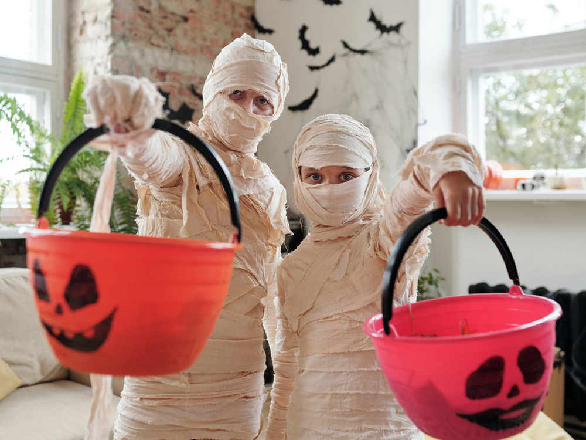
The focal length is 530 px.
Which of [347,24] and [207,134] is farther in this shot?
[347,24]

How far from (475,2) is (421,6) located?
449 millimetres

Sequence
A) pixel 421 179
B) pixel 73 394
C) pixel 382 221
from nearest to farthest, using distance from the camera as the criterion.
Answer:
pixel 421 179 → pixel 382 221 → pixel 73 394

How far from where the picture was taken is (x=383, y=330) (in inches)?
28.0

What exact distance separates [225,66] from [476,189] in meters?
0.64

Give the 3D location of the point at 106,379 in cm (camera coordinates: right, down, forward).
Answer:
(-25, 21, 71)

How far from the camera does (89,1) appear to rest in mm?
3135

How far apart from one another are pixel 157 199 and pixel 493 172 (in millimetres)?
2539

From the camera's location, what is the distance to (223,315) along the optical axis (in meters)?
1.06

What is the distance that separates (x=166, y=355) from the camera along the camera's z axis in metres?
0.61

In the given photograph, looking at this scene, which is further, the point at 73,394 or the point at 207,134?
the point at 73,394

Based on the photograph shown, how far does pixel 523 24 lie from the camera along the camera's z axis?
3208mm

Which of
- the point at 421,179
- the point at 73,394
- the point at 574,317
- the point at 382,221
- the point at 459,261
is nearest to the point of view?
the point at 421,179

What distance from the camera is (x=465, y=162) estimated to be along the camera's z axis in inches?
28.9

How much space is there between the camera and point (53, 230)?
2.01 ft

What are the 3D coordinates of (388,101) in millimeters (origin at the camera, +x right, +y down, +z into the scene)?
(590, -738, 3331)

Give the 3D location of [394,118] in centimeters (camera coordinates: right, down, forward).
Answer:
(62, -62, 330)

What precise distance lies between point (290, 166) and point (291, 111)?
1.29 ft

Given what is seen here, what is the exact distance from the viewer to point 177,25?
347 cm

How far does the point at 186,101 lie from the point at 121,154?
2943mm

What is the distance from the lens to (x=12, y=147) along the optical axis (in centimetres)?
289

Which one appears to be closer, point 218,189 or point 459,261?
point 218,189

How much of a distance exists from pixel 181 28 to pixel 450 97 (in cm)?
182
